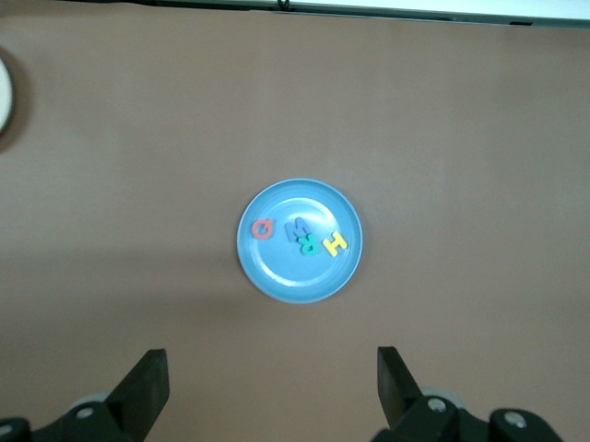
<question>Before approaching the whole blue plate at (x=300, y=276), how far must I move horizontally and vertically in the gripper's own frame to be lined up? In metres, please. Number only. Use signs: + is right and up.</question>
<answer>0.020, -0.077</answer>
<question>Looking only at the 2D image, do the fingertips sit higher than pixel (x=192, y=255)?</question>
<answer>no</answer>
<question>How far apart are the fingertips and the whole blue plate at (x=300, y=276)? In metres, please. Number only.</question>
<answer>0.419</answer>
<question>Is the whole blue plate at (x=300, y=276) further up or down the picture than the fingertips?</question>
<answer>up</answer>
